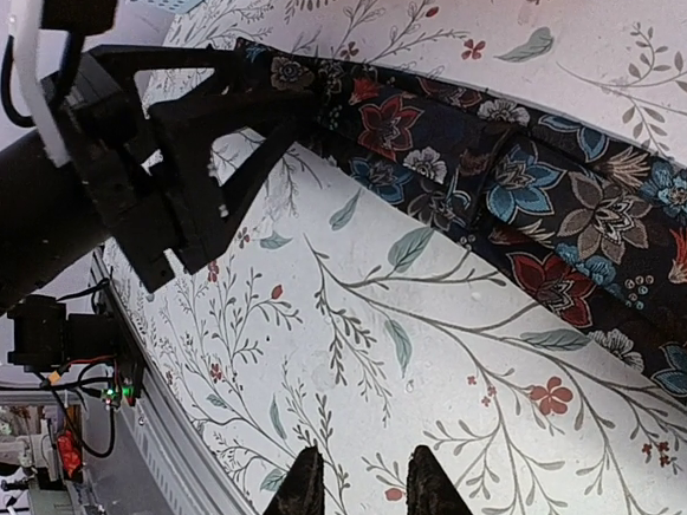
Measured from the camera, the point at (666, 396) is 0.10 m away.
As the crow flies, the point at (335, 241) to the point at (167, 474) is 0.32 m.
The point at (460, 416) and the point at (122, 115) differ in depth, and the closer of them is the point at (122, 115).
The distance separating the point at (92, 476) and the point at (122, 115) is roughly 0.79 m.
The straight-line distance between the point at (98, 151) and the point at (666, 396) is 0.20 m.
The point at (335, 241) lies at roughly 0.21 m from the camera.
Relative to the camera, the point at (167, 474) sits at a depth of 0.34 m.
